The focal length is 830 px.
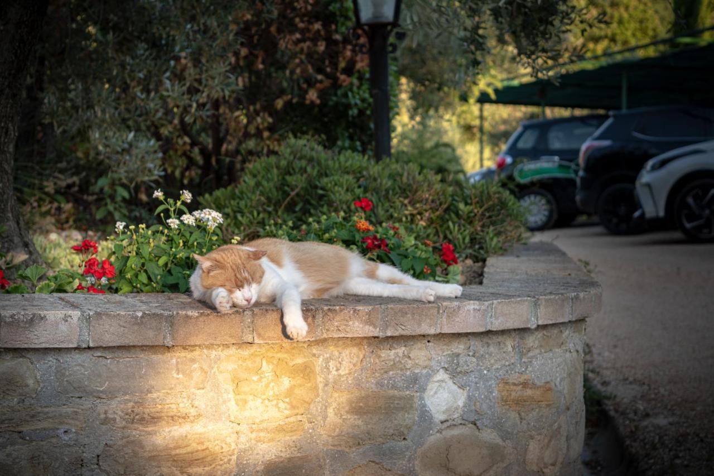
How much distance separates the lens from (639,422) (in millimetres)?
5305

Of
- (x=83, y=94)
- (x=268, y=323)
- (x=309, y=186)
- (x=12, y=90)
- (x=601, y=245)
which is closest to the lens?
(x=268, y=323)

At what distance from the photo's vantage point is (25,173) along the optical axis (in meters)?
8.41

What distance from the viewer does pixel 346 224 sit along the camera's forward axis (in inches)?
210

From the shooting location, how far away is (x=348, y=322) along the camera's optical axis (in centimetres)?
345

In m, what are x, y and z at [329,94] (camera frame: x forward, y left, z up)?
(9.34, 0.31, 1.62)

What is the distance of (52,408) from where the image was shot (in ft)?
11.0

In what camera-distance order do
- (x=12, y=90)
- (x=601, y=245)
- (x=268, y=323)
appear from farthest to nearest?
(x=601, y=245)
(x=12, y=90)
(x=268, y=323)

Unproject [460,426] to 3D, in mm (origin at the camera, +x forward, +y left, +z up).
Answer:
(3689, -461, -840)

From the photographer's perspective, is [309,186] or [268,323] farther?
[309,186]

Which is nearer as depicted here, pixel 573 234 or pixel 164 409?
pixel 164 409

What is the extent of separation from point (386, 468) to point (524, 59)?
4.49 m

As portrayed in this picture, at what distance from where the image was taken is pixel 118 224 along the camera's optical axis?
4.29m

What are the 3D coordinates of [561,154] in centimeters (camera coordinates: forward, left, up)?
(1467, -363, 147)

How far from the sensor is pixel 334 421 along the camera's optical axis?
11.6 feet

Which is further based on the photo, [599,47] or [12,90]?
[599,47]

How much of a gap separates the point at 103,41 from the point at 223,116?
1961 mm

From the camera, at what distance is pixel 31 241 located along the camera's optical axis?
5551mm

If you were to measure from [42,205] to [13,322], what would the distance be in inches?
224

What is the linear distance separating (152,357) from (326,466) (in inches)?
34.6

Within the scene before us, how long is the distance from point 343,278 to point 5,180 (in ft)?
8.89

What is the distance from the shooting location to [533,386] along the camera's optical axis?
3836 mm

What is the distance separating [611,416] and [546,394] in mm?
1845
